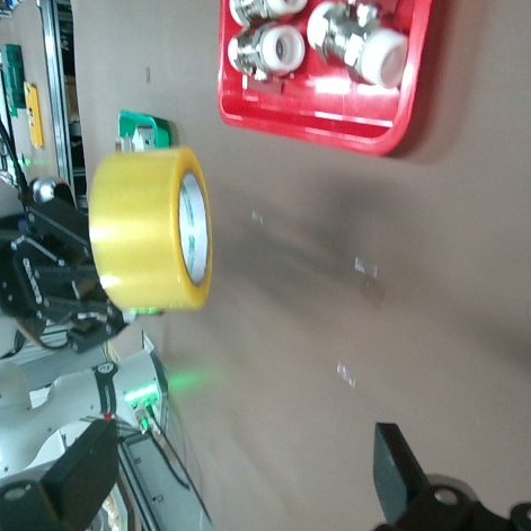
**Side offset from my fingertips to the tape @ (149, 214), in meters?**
Left by 0.062 meters.

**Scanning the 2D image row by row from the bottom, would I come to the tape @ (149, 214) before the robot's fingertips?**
Nope.

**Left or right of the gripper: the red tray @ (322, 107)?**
Right.

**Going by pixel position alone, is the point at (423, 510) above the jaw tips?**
Nope.

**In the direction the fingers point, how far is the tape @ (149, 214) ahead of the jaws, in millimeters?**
About 94 millimeters.

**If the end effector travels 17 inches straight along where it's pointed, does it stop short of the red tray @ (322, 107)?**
Nope.

